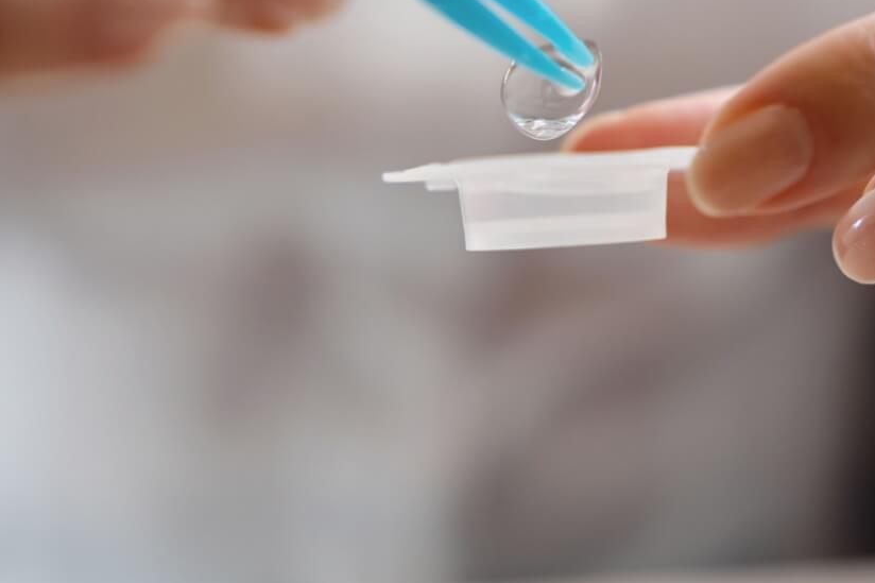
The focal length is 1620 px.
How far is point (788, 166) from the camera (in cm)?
20.4
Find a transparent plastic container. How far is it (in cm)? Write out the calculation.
Pixel: (556, 195)
Opposite edges: (383, 178), (666, 192)
Apparent span = sqrt((666 - 383)^2 + (192 - 178)^2) = 283 px
Physical span: about 3.7 cm
Depth = focal length * physical span / apparent span = 1620 * 3.7 / 283 = 21.2 cm
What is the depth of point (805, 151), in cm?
20.5
